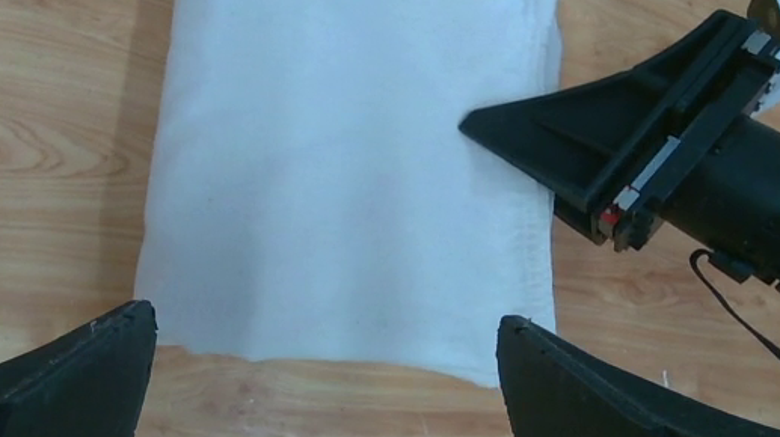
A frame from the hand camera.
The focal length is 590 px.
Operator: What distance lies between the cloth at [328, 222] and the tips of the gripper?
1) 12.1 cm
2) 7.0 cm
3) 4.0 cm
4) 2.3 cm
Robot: 1
